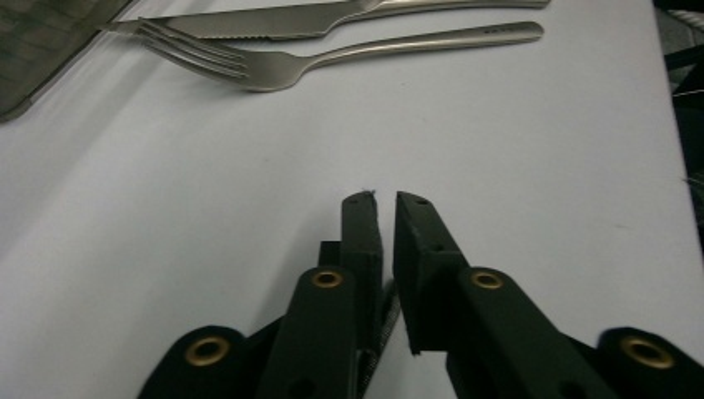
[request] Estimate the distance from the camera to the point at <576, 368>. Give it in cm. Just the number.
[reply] 4.9
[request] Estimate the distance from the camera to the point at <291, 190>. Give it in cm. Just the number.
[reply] 13.7
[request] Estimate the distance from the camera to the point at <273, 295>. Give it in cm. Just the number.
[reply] 11.9
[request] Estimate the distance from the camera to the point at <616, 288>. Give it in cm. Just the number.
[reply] 13.3
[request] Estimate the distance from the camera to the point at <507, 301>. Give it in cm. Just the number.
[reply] 6.2
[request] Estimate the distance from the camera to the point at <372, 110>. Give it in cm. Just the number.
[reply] 16.0
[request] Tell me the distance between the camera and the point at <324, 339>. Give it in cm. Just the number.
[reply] 5.4
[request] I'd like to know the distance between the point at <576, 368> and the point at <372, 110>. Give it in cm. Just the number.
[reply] 12.9
